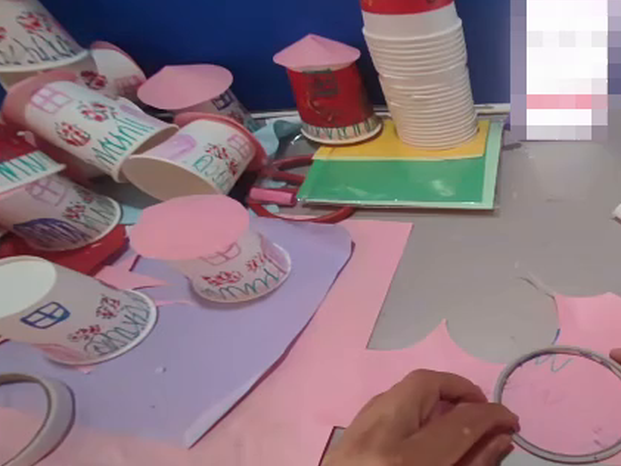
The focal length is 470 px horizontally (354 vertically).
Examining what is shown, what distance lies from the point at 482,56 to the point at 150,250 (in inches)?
11.89

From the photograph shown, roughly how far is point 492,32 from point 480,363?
0.336 m

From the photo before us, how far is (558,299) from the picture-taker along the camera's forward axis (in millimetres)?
277

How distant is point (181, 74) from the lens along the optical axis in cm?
45.6

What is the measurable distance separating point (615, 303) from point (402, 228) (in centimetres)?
17.6

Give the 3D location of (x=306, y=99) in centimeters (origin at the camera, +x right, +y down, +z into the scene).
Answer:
(0.1, -14.3, 42.7)

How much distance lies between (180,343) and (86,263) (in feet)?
0.401

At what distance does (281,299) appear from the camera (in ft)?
1.159

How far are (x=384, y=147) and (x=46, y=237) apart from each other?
26.7 cm

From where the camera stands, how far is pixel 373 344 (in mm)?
302

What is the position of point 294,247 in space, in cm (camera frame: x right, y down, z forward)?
(-1.0, 1.5, 37.7)

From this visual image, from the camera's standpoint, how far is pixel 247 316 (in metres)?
0.352

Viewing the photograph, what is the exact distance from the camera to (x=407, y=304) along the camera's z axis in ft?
1.043

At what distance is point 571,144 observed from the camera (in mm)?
383

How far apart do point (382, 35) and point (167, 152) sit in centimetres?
18.5

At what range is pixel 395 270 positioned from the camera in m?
0.343

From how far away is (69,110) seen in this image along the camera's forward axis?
15.54 inches

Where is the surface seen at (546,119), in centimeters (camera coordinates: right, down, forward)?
(21.3, -14.6, 41.6)
